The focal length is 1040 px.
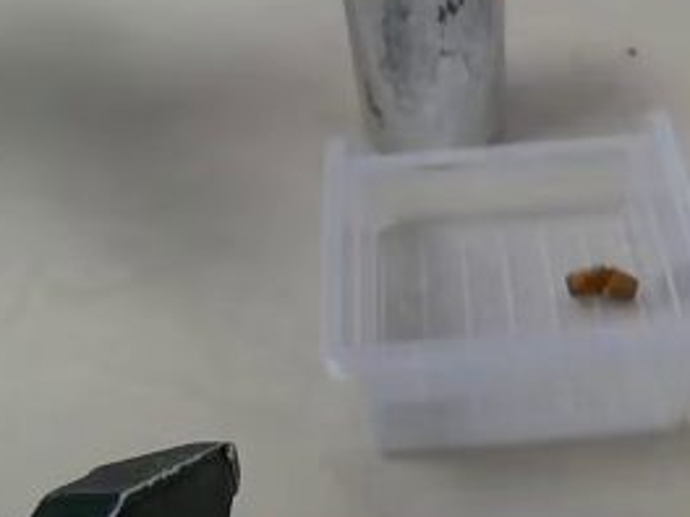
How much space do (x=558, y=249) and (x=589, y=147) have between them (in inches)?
1.51

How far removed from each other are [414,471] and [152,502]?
0.656 ft

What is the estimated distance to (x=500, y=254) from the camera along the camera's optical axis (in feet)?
1.072

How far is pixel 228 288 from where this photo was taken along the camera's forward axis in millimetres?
335

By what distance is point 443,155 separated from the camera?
0.346 m

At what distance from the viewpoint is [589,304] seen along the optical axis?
0.307 m

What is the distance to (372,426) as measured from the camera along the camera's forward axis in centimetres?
28.5

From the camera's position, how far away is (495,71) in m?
0.347

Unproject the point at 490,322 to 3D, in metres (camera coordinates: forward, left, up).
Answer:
(0.305, -0.043, -0.019)

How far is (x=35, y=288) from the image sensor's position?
34.6 centimetres

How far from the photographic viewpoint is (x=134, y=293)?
0.338 meters

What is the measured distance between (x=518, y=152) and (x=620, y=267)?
53 mm

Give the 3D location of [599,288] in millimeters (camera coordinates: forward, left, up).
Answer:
(307, -77, -9)

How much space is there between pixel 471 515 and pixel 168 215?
0.521 feet

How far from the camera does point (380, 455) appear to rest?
0.281 meters

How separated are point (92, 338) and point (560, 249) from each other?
0.148 meters

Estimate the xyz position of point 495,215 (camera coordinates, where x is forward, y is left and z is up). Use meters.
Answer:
(0.341, -0.050, 0.014)

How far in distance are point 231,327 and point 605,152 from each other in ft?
0.440
